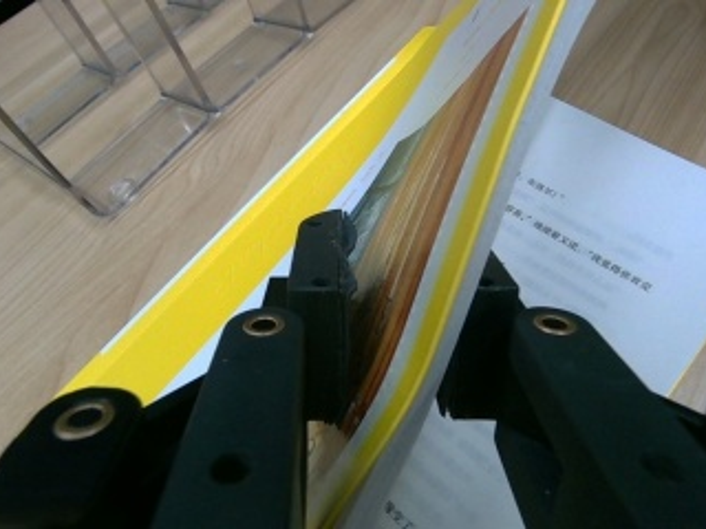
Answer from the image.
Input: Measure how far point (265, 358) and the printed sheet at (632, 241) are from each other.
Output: A string stretched from point (265, 358) to the printed sheet at (632, 241) would measure 0.149 metres.
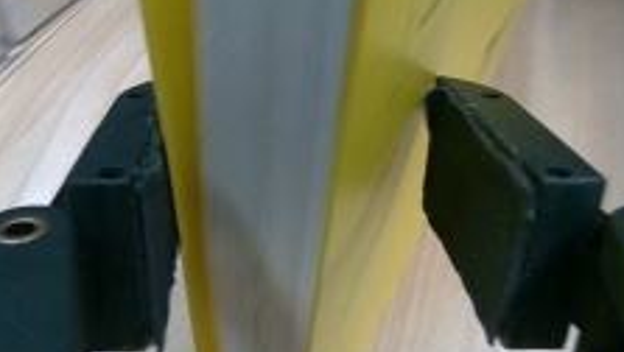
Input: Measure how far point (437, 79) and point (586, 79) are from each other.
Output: A string stretched from point (437, 79) to point (586, 79) would measure 0.183 metres.
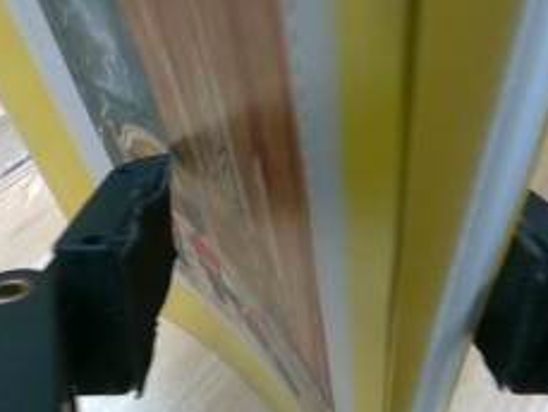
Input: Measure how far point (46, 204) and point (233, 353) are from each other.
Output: A string stretched from point (46, 204) to point (233, 353) would measure 0.126 metres.
